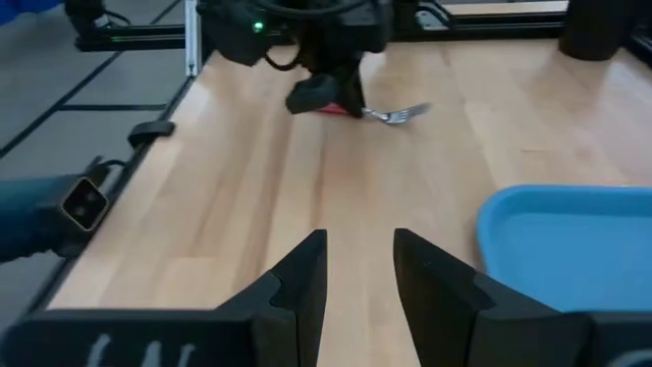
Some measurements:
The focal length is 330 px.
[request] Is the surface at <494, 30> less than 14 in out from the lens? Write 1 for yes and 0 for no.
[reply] 0
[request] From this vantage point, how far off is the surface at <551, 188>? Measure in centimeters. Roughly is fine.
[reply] approx. 32 cm
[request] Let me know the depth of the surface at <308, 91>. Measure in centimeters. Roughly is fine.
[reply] approx. 33 cm
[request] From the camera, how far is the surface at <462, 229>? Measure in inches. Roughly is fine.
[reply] approx. 12 in
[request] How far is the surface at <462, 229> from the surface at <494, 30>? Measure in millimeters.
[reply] approx. 438 mm
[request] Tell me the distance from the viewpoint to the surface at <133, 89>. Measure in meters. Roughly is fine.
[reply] approx. 2.12 m
